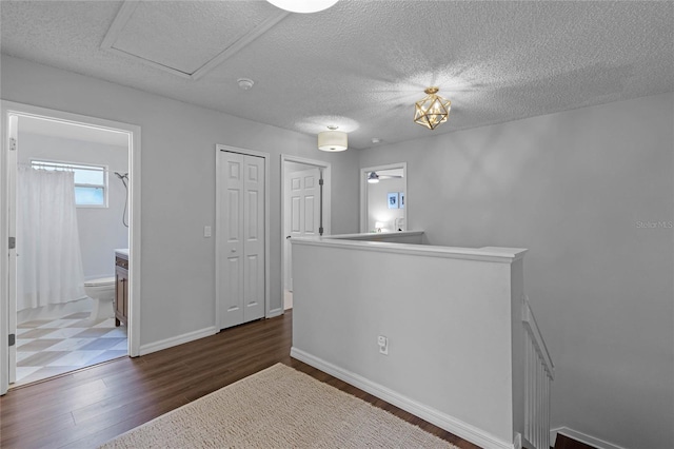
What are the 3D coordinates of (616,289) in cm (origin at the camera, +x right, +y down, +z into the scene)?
(282, 65, 317)

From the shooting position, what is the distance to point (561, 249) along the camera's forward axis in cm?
350

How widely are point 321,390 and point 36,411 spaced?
1.89 m

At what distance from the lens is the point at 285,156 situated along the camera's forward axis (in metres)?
4.28

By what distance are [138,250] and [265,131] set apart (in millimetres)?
2043

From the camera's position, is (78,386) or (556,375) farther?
(556,375)

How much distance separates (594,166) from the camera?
10.9 feet

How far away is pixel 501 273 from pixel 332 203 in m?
3.46

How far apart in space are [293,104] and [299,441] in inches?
116

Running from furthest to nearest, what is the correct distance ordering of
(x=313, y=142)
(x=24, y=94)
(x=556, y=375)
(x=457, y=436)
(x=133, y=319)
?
(x=313, y=142) > (x=556, y=375) > (x=133, y=319) > (x=24, y=94) > (x=457, y=436)

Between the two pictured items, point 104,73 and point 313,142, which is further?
point 313,142

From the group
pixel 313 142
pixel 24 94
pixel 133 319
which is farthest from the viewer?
pixel 313 142

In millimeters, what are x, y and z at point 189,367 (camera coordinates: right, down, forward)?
(-1274, 1229, 2709)

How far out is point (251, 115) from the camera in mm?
3664

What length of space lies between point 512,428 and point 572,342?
237 cm

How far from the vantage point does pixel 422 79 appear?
8.78 ft

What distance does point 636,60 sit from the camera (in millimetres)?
2340

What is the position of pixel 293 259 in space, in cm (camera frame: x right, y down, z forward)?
(-41, 33, 299)

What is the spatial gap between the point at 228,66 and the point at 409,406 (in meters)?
2.81

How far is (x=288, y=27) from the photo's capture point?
6.40ft

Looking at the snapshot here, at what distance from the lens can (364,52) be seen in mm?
2238

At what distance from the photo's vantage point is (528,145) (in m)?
3.74

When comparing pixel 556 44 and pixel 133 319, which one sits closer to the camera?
pixel 556 44
